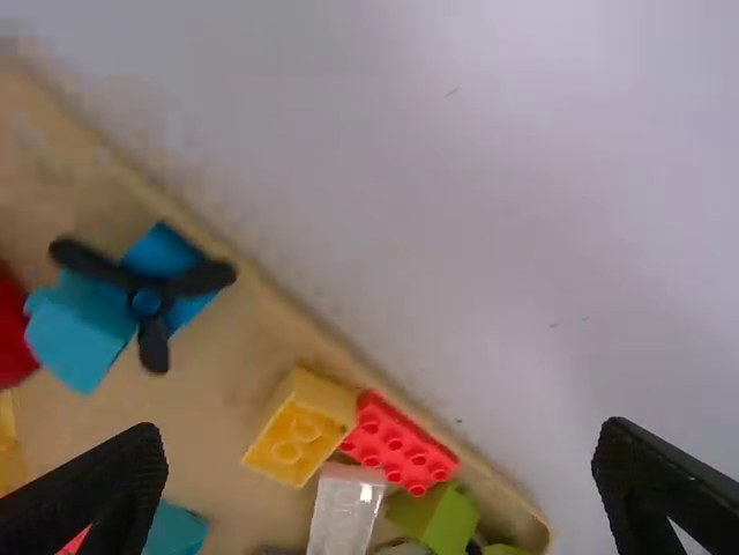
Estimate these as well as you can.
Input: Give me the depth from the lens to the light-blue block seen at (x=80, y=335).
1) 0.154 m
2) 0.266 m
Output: 1
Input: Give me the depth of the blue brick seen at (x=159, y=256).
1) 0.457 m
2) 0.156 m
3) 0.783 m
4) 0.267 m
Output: 2
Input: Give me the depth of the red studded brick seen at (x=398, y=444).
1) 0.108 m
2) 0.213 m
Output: 2
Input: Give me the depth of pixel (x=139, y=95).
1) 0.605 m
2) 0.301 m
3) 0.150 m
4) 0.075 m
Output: 3
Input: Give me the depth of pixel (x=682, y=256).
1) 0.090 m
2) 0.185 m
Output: 2
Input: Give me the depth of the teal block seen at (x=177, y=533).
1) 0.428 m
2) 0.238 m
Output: 2
